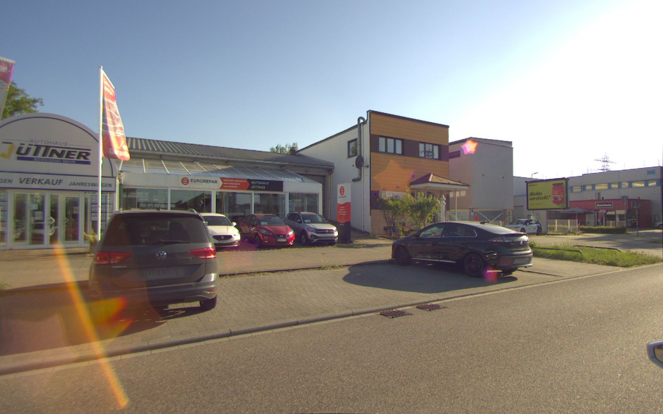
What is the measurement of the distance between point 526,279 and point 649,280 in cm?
287

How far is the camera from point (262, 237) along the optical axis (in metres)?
14.9

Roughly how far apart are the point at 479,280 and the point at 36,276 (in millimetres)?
10983

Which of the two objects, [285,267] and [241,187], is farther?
[241,187]

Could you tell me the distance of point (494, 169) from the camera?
3722 cm

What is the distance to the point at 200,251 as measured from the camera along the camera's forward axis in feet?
17.0

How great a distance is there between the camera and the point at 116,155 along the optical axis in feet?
40.9

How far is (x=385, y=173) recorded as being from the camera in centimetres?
2514

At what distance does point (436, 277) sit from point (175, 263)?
6453mm

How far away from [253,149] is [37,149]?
68.4 feet

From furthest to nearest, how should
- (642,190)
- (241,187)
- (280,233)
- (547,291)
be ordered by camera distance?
(642,190) → (241,187) → (280,233) → (547,291)

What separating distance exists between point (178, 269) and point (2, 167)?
12189mm

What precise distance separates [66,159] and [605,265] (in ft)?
64.3

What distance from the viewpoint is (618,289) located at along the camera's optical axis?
745 centimetres

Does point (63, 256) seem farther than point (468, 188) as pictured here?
No

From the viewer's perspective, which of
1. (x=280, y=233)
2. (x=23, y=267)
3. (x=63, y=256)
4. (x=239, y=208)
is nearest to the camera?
(x=23, y=267)

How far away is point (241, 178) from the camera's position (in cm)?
1884

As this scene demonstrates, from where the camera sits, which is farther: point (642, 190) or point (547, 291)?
point (642, 190)

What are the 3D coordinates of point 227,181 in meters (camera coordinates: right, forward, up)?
(-5.78, 18.45, 1.46)

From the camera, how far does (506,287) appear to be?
7.84 meters

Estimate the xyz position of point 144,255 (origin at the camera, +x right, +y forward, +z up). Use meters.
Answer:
(-2.61, 4.67, -0.60)

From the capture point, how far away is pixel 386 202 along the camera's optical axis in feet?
72.5

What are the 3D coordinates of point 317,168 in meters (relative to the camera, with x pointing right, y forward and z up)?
(-1.42, 28.81, 3.37)
